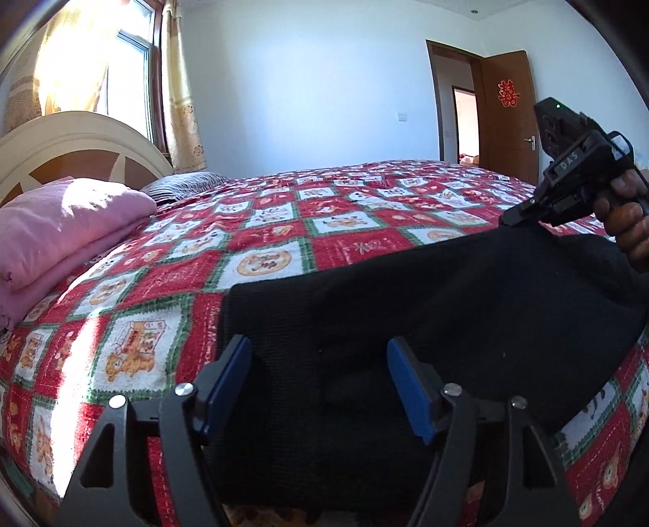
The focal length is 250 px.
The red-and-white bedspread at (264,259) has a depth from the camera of 23 cm.
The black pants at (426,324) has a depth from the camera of 12 cm.
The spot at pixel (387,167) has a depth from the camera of 109 cm.
